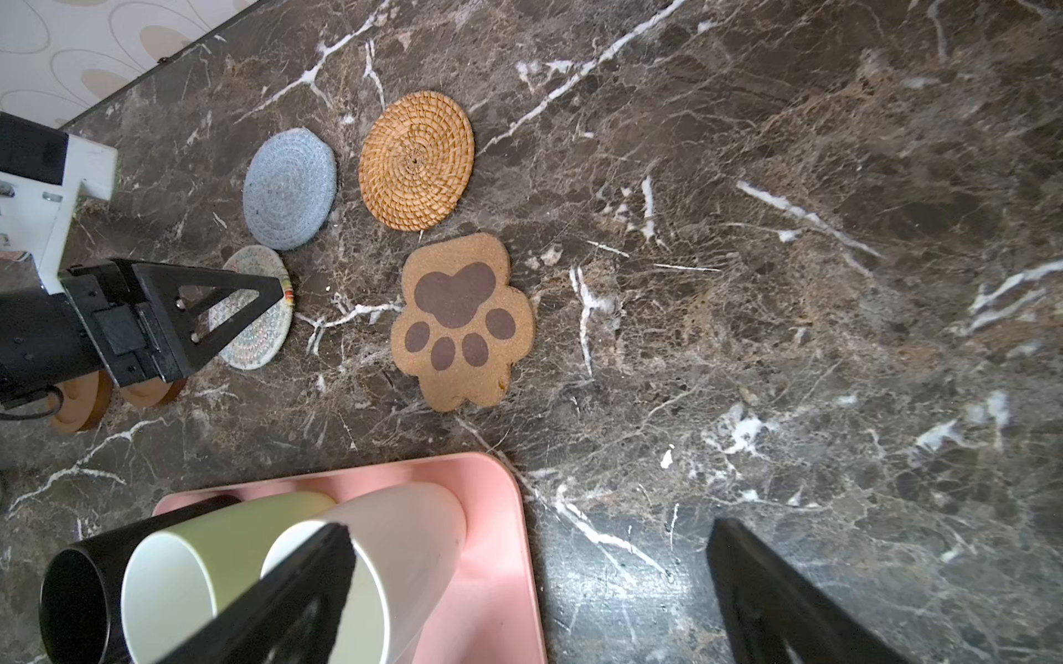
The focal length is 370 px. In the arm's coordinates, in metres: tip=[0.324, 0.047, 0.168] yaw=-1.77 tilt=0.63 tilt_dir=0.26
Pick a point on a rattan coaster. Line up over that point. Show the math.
Rattan coaster: at (415, 169)
Going straight down, the gripper lands at: (606, 435)
Gap right in the picture ≈ -0.147 m
Gap up in the picture ≈ 0.188 m
Picture right, in the arm's axes = (cos(yaw), sin(yaw)) = (cos(-1.77), sin(-1.77)) = (-0.198, -0.980)
Picture up, in the arm's axes = (-sin(yaw), cos(yaw)) = (0.980, -0.198)
Move = gap right × picture right + gap up × picture up = -0.147 × (-0.198, -0.980) + 0.188 × (0.980, -0.198) = (0.213, 0.107) m
Target = tip + move = (0.324, 0.047) + (0.213, 0.107) = (0.537, 0.154) m
Distance to move = √(0.213² + 0.107²) = 0.238 m
Lined up to begin with (within 0.02 m)? 0.238 ≥ 0.02, so no
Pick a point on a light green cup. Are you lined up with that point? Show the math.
Light green cup: at (171, 579)
Going straight down, the gripper lands at: (606, 435)
Gap right in the picture ≈ -0.267 m
Gap up in the picture ≈ -0.088 m
Picture right, in the arm's axes = (cos(yaw), sin(yaw)) = (cos(-1.77), sin(-1.77)) = (-0.198, -0.980)
Picture up, in the arm's axes = (-sin(yaw), cos(yaw)) = (0.980, -0.198)
Move = gap right × picture right + gap up × picture up = -0.267 × (-0.198, -0.980) + (-0.088) × (0.980, -0.198) = (-0.033, 0.279) m
Target = tip + move = (0.324, 0.047) + (-0.033, 0.279) = (0.291, 0.326) m
Distance to move = √((-0.033)² + 0.279²) = 0.281 m
Lined up (within 0.02 m)? 0.281 ≥ 0.02, so no
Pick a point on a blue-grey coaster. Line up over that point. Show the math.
Blue-grey coaster: at (289, 183)
Going straight down, the gripper lands at: (606, 435)
Gap right in the picture ≈ -0.281 m
Gap up in the picture ≈ 0.195 m
Picture right, in the arm's axes = (cos(yaw), sin(yaw)) = (cos(-1.77), sin(-1.77)) = (-0.198, -0.980)
Picture up, in the arm's axes = (-sin(yaw), cos(yaw)) = (0.980, -0.198)
Move = gap right × picture right + gap up × picture up = -0.281 × (-0.198, -0.980) + 0.195 × (0.980, -0.198) = (0.247, 0.237) m
Target = tip + move = (0.324, 0.047) + (0.247, 0.237) = (0.571, 0.284) m
Distance to move = √(0.247² + 0.237²) = 0.342 m
Lined up to begin with (within 0.02 m)? 0.342 ≥ 0.02, so no
